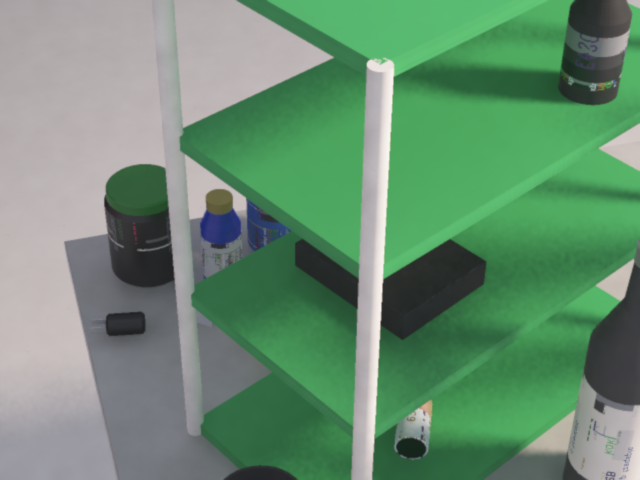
Depth estimate for the jar at (139,225), please. Roughly 1.40 m.
which one is more distant the bottle at (220,232) or pixel (129,93) Pixel (129,93).
Which of pixel (618,275) and pixel (431,464) is at the front, depth-wise? Pixel (431,464).
Work out how far the bottle at (220,232) is from the battery at (414,433). Roughly 0.33 m.
Which has more distance from the camera: the battery at (414,433) or pixel (86,172)? Pixel (86,172).
